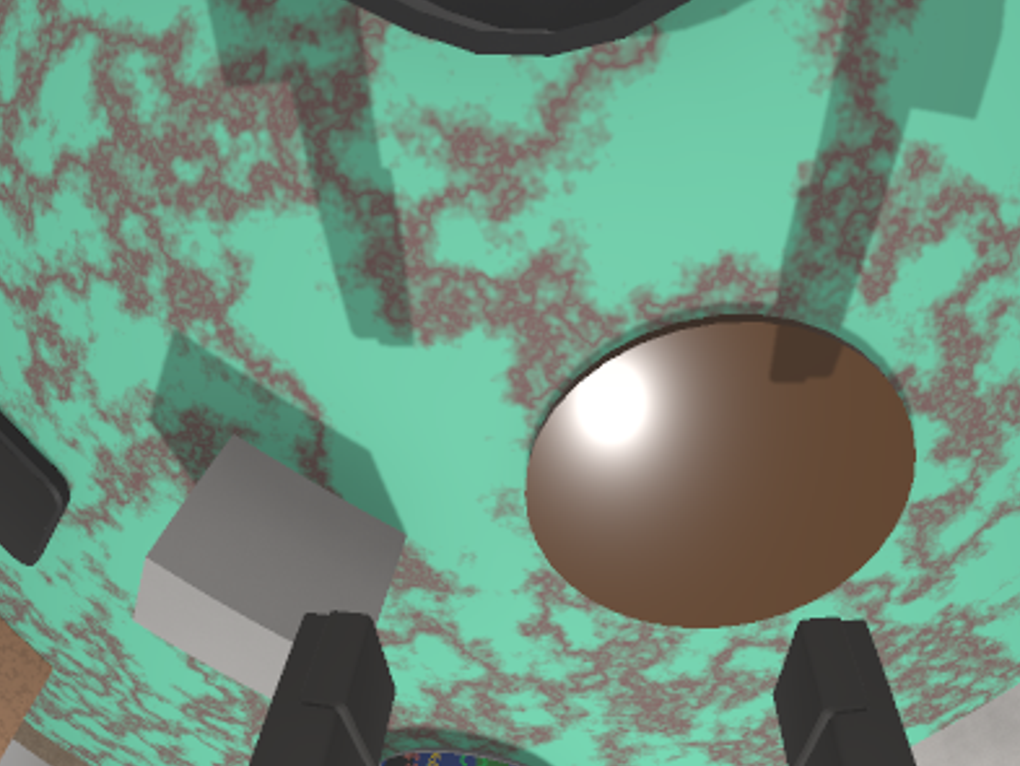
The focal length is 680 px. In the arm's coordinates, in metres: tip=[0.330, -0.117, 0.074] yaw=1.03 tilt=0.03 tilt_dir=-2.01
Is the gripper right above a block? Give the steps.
Block: at (260, 564)
Spot straight below the gripper: (593, 467)
Error right in the picture ≈ -0.075 m
Error up in the picture ≈ -0.013 m
Picture right, in the arm's axes = (cos(yaw), sin(yaw)) = (cos(1.03), sin(1.03)) = (0.515, 0.857)
Picture up, in the arm's axes = (-sin(yaw), cos(yaw)) = (-0.857, 0.515)
Move = error right × picture right + error up × picture up = -0.075 × (0.515, 0.857) + (-0.013) × (-0.857, 0.515) = (-0.027, -0.071) m
Goal = tip + move = (0.330, -0.117) + (-0.027, -0.071) = (0.303, -0.188) m
Distance to move = √((-0.027)² + (-0.071)²) = 0.076 m
Lined up (within 0.02 m)? 0.076 ≥ 0.02, so no
